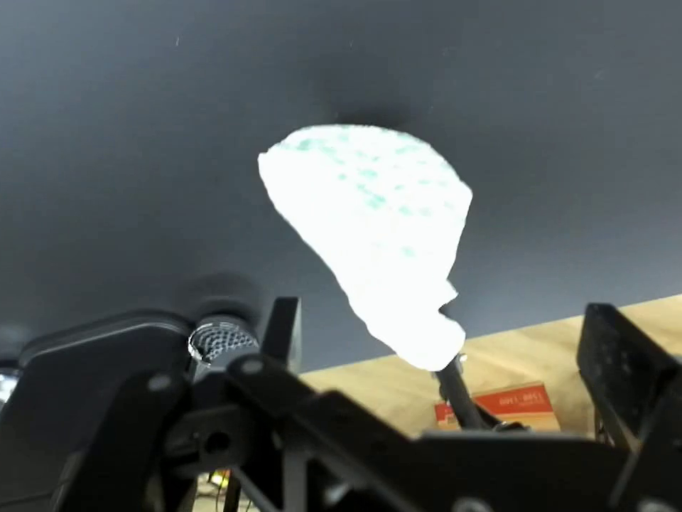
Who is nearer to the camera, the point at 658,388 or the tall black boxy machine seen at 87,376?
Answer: the point at 658,388
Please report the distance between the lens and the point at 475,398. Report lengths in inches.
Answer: 80.5 inches
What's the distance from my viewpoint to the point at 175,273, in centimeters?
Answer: 64.3 centimeters
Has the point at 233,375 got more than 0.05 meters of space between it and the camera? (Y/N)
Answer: Y
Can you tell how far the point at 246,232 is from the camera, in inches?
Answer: 23.8 inches
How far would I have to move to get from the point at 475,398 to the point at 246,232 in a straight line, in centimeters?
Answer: 168.1 centimeters
